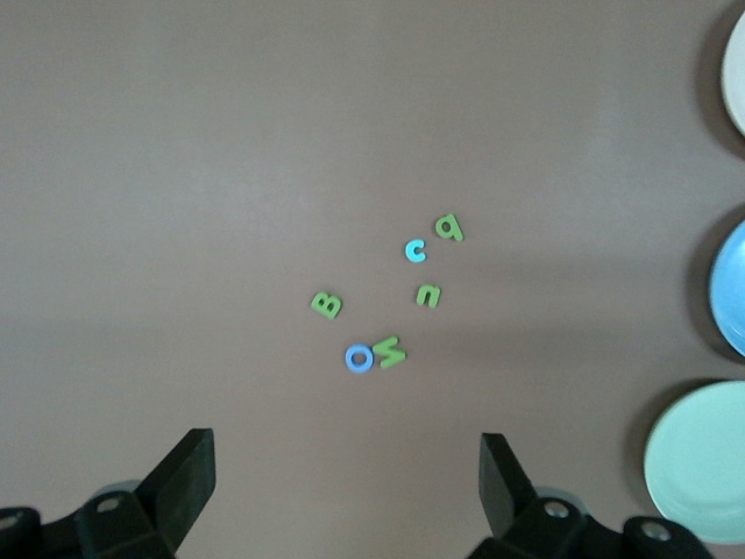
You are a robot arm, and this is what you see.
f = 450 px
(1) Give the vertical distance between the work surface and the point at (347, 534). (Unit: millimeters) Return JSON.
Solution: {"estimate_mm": 0}
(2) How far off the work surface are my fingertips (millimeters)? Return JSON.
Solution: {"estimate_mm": 369}
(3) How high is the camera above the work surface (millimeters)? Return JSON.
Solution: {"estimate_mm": 524}
